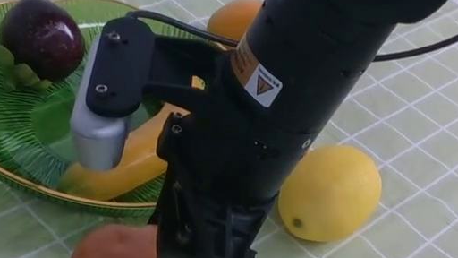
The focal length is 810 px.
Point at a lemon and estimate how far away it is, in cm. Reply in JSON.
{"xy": [331, 188], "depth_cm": 56.7}
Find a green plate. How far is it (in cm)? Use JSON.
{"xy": [9, 124], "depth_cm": 59.2}
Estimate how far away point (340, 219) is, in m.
0.581
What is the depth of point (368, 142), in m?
0.726
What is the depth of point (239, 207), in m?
0.413
